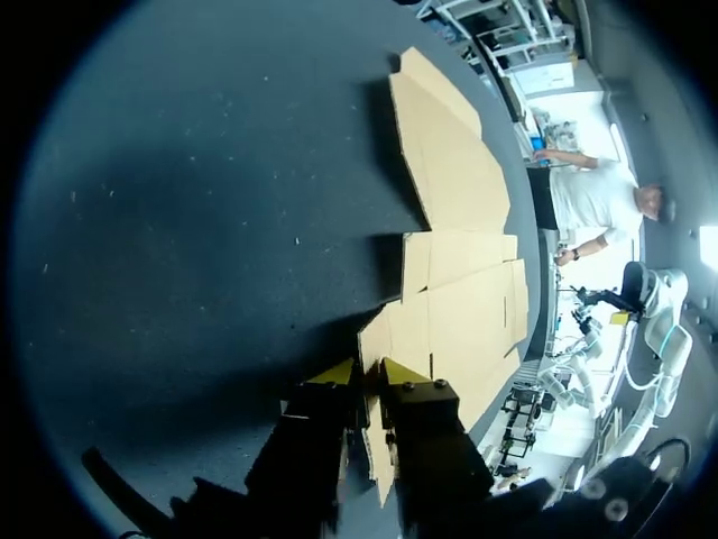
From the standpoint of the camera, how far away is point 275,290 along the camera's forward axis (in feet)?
0.289

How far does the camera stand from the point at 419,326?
0.147 metres

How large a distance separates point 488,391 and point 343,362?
0.255m

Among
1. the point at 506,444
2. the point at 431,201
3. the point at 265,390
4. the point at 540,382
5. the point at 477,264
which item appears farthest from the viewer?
the point at 506,444

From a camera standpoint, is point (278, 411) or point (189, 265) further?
point (278, 411)

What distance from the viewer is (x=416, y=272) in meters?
0.141

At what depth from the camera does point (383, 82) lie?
134 mm

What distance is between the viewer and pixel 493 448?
6.458ft

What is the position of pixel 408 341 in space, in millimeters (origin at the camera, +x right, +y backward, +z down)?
(24, -139, 39)

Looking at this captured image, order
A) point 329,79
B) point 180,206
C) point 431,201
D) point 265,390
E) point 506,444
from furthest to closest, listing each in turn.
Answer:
point 506,444
point 431,201
point 329,79
point 265,390
point 180,206

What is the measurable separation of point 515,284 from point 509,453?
20.752ft

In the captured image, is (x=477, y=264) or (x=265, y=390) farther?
(x=477, y=264)

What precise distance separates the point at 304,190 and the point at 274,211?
0.70 inches

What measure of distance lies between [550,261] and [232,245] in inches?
55.85

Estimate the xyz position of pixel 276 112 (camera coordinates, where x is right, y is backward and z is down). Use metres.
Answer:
(-0.043, -0.084, -0.076)

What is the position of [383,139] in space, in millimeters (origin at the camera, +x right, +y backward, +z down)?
(9, -131, -87)

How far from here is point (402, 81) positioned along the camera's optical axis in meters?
0.129

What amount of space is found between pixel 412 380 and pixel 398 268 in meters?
0.069

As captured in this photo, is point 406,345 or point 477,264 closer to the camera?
point 406,345

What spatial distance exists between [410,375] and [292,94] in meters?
0.143

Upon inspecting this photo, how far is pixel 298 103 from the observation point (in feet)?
0.300

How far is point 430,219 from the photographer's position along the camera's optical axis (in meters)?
0.153

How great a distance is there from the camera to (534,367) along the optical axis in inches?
60.05
